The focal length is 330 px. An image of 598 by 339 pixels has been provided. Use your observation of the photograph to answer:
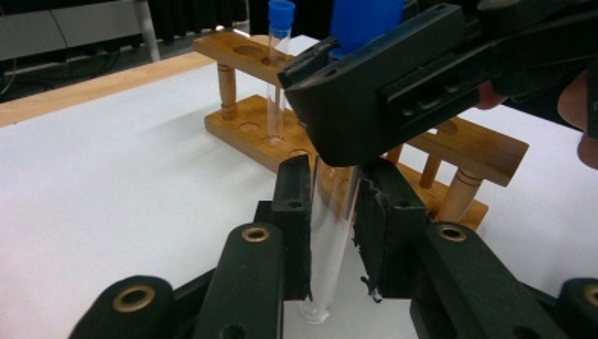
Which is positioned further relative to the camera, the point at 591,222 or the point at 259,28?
the point at 259,28

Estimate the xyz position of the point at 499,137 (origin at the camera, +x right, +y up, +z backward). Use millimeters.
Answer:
(108, 17, -175)

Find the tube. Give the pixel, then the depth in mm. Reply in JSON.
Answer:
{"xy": [332, 233], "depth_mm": 91}

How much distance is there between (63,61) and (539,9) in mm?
2283

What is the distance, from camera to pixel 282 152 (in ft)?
0.90

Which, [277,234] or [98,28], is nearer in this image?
[277,234]

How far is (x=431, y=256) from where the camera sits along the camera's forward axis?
2.56 inches

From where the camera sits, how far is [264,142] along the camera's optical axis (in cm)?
28.3

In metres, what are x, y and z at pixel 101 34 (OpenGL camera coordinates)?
(-0.889, 0.608, -1.489)

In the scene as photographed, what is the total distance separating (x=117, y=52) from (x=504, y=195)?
223.0cm

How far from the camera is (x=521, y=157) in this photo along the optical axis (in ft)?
0.53

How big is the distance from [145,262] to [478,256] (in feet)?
0.64

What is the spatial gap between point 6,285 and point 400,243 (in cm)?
22.6

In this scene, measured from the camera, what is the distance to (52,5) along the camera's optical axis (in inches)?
63.03

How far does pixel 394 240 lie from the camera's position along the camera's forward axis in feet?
0.24

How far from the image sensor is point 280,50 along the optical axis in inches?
8.87

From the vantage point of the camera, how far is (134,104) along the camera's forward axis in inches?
13.75

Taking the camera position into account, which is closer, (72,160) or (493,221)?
(493,221)
